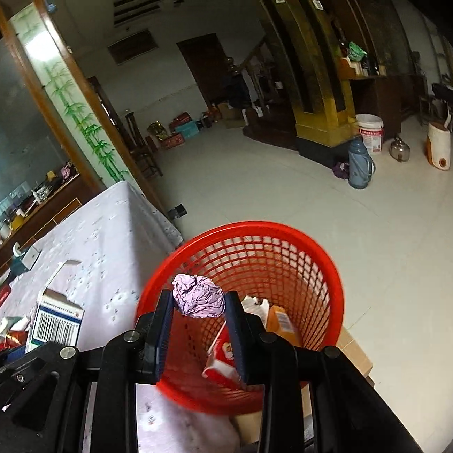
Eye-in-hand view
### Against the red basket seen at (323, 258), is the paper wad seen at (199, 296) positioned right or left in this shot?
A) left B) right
A

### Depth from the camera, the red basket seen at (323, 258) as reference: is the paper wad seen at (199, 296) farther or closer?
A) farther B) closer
B

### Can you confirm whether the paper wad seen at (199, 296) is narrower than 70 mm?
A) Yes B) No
A

